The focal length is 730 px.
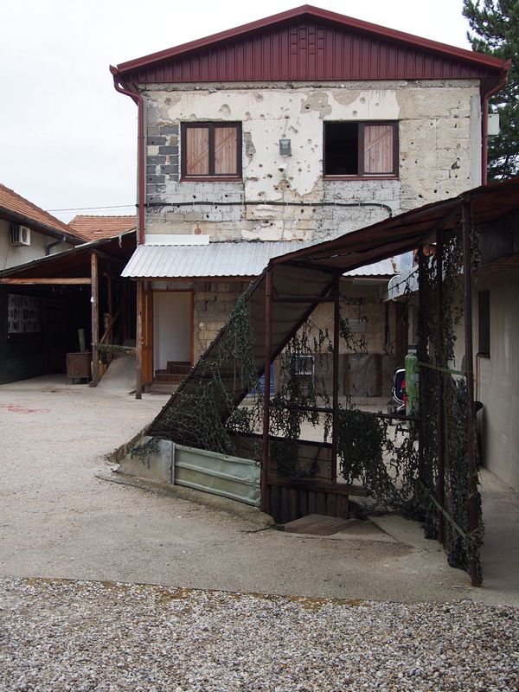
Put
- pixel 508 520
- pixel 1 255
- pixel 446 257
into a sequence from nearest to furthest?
1. pixel 446 257
2. pixel 508 520
3. pixel 1 255

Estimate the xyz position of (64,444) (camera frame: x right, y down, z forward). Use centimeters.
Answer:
(-260, 131, 975)

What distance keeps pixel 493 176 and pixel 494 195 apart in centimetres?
2333

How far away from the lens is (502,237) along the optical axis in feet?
20.2

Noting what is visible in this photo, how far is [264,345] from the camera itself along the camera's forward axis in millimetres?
7977

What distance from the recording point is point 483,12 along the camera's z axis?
82.1 feet

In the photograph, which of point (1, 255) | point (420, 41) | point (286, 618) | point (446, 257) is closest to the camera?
point (286, 618)

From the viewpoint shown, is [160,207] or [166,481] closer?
[166,481]

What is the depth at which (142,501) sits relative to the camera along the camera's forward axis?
689cm

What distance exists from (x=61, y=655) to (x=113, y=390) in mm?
13303

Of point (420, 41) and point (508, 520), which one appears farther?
point (420, 41)

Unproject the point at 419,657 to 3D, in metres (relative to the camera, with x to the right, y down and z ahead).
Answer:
(0.80, 1.55, 3.65)

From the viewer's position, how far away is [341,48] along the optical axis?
50.6 ft

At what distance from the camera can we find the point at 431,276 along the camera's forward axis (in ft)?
20.1

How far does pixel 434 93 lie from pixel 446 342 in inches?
441

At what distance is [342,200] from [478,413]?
730cm

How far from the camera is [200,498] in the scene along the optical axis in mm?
6922

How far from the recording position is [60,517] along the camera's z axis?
20.7 ft

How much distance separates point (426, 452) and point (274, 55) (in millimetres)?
11693

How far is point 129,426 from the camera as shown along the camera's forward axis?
1127 cm

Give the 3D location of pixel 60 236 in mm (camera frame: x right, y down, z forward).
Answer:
(-6076, -3349, 22422)

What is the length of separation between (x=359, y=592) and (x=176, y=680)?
1.52 metres

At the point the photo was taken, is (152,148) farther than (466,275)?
Yes
